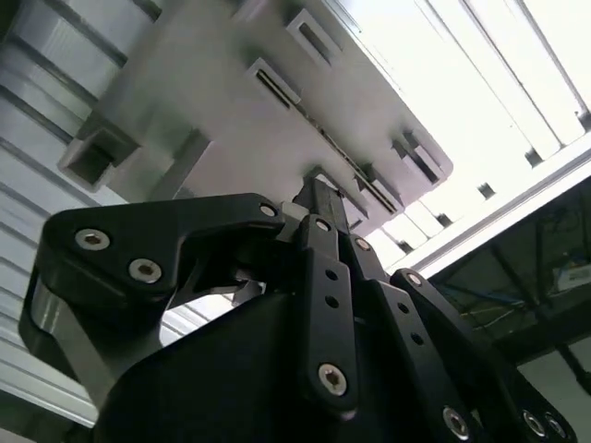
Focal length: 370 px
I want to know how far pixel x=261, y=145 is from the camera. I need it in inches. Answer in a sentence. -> From the lens, pixel x=261, y=145 is about 10.5 inches away.
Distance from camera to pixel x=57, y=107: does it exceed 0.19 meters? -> Yes.
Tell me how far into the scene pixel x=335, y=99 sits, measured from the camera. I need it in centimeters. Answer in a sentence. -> Pixel x=335, y=99 is at a depth of 24.9 centimeters.
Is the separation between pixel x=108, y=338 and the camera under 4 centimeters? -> No.
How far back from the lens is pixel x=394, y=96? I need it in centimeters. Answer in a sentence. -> Measured from the camera, pixel x=394, y=96 is 24.8 centimeters away.
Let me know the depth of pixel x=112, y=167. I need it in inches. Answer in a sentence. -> The range from the camera to pixel x=112, y=167 is 9.4 inches.
